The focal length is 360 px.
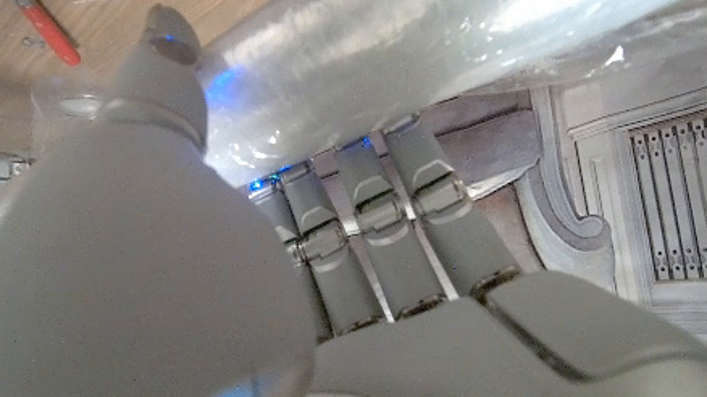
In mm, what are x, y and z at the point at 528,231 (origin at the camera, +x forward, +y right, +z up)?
(558, 252, -47)

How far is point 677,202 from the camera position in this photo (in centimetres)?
49.5

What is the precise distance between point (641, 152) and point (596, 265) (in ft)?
0.47

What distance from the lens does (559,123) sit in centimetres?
54.6

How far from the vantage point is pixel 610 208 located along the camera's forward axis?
0.52 metres

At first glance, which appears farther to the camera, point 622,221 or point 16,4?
point 622,221

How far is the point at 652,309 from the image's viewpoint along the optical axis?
1.629 ft

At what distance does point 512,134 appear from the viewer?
566mm

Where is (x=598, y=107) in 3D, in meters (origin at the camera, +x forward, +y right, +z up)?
(0.529, 0.318, 0.108)

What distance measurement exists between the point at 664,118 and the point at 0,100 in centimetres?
81.5

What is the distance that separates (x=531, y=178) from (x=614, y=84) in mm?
139

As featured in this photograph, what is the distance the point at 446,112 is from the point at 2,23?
55.1cm

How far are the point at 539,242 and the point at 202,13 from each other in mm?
509

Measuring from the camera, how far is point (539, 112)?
55.3 centimetres

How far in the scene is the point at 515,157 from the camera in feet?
1.85

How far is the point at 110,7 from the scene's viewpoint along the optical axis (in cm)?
28.5

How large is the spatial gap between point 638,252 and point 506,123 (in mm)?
228

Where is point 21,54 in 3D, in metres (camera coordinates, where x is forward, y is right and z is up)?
(0.319, -0.317, 0.127)

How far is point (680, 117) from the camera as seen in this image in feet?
1.62
